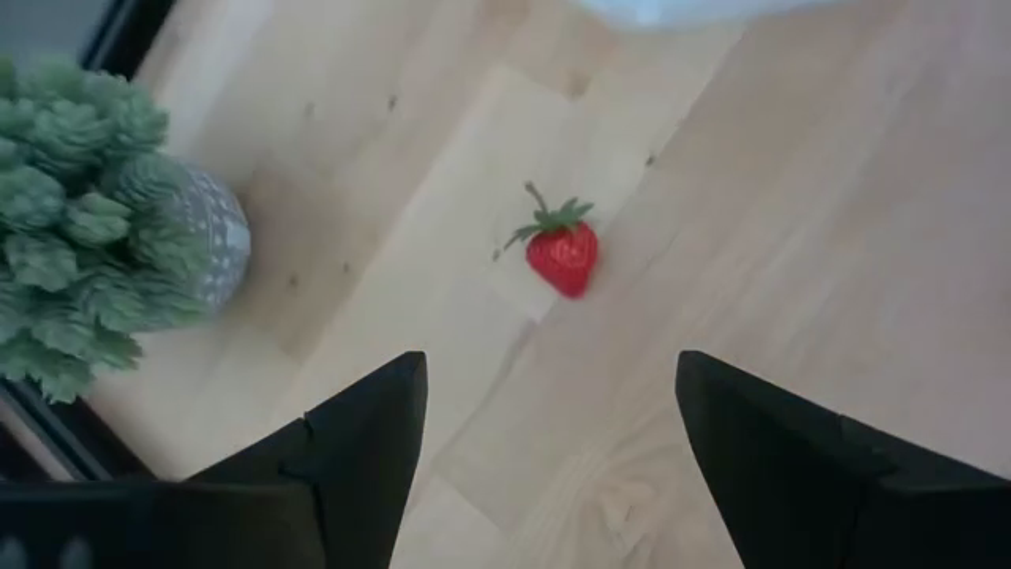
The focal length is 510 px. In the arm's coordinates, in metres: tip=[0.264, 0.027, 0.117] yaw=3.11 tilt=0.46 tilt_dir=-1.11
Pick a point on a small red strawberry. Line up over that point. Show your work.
Small red strawberry: pixel (563, 255)
Spot straight below the gripper: (597, 345)
Offset right in the picture ≈ -0.012 m
Offset up in the picture ≈ 0.040 m
Picture right, in the arm's axes = (cos(yaw), sin(yaw)) = (cos(3.11), sin(3.11)) = (-1.000, 0.032)
Picture up, in the arm's axes = (-sin(yaw), cos(yaw)) = (-0.032, -1.000)
Move = offset right * picture right + offset up * picture up = -0.012 * (-1.000, 0.032) + 0.040 * (-0.032, -1.000) = (0.011, -0.040) m
Goal = tip + move = (0.264, 0.027) + (0.011, -0.040) = (0.275, -0.013) m
Distance to move = sqrt(0.011^2 + (-0.040)^2) = 0.041 m
Lined up to begin with (within 0.02 m)? 0.041 >= 0.02, so no
